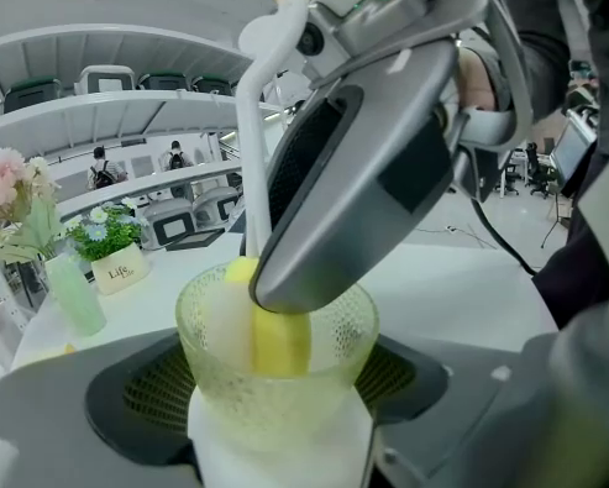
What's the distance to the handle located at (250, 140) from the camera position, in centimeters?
Its depth is about 8.2 cm.
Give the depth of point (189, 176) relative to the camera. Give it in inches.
It's about 32.0 in away.
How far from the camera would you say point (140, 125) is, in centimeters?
79.2 cm from the camera.
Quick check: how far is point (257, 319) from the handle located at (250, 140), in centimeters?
About 8.8 cm.
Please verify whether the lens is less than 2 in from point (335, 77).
no
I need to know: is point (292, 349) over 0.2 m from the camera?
no
